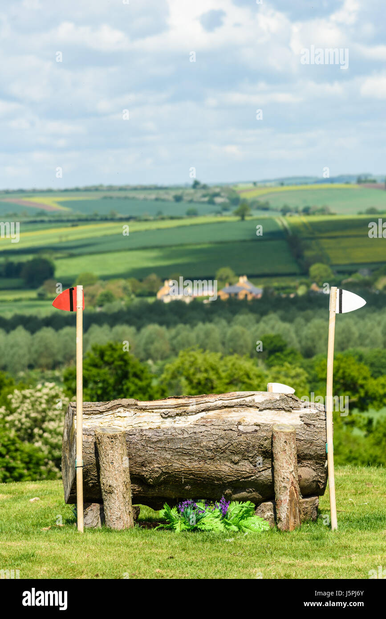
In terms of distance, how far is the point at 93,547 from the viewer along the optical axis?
9422 mm

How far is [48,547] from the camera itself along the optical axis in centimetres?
946

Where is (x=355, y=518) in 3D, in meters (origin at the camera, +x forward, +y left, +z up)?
(11.27, -2.68, -3.46)

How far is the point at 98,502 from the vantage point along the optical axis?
11.0m

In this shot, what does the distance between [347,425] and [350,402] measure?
774 centimetres

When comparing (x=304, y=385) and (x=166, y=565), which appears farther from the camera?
(x=304, y=385)

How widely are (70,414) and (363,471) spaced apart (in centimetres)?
794

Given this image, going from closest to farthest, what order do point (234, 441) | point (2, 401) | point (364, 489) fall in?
1. point (234, 441)
2. point (364, 489)
3. point (2, 401)

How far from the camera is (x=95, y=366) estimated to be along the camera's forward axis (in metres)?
44.6

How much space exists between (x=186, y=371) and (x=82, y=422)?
40384 millimetres

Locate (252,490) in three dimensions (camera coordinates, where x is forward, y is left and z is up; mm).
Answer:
(10711, -939, -2841)

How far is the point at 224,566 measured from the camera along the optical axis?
28.2 ft

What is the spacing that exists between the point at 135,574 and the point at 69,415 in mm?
3372

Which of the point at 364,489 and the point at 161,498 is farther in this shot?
the point at 364,489

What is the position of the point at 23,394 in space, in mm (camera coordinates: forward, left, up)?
(33906, 8427, -4225)

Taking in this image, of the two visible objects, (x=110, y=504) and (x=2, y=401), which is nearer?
(x=110, y=504)

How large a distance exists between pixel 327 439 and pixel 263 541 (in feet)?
6.04

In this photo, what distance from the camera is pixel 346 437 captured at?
48.9 m

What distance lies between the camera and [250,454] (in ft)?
34.4

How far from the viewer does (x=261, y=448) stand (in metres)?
10.5

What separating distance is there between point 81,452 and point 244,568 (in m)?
3.10

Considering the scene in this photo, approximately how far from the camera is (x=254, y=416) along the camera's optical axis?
10633mm
